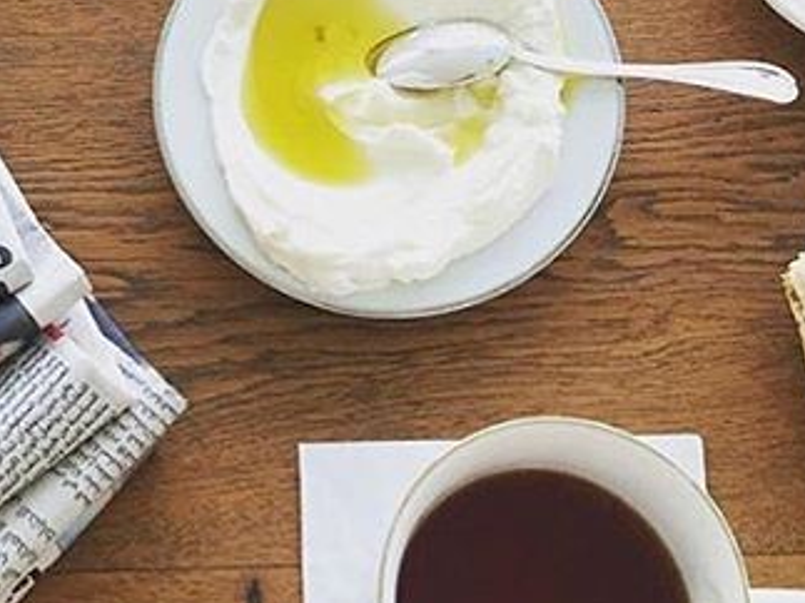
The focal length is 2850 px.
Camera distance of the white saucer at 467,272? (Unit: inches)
Roughly 31.4 inches.
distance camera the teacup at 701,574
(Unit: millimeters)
Roughly 723 millimeters from the viewpoint.
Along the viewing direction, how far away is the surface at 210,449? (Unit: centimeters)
It's about 79.3 centimeters away.
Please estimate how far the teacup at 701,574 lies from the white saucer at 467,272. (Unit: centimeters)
They're about 11.6 centimeters apart.
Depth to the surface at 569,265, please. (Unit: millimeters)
Estimated at 813 millimeters.
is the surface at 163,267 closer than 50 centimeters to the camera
no
